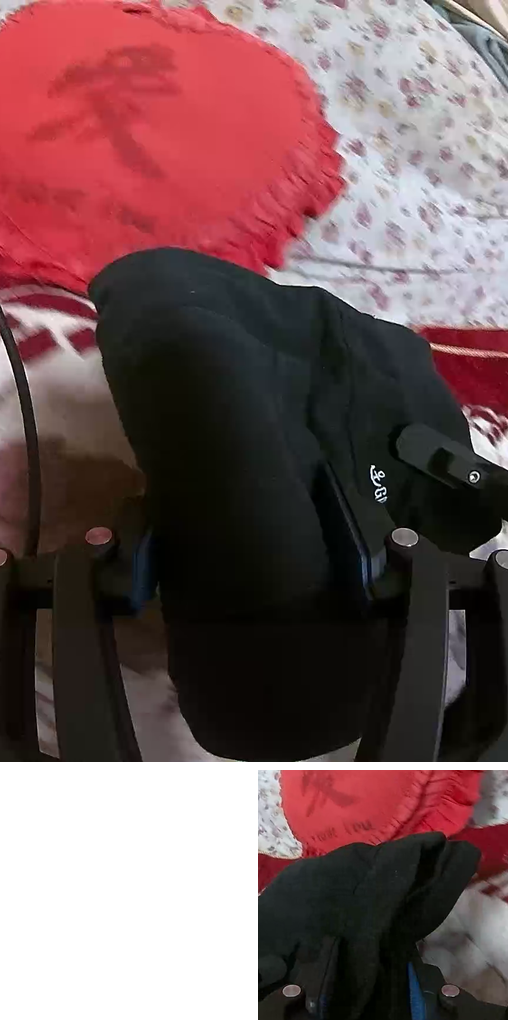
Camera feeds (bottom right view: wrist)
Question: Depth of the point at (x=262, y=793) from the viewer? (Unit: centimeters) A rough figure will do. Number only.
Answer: 61

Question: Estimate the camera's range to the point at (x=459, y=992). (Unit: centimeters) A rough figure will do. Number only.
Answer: 8

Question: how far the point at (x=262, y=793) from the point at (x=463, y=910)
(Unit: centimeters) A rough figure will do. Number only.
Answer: 68

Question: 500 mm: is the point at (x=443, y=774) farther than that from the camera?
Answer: Nope.

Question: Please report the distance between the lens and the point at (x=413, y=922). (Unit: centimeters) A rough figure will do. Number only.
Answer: 12

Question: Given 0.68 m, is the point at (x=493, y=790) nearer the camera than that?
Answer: Yep.

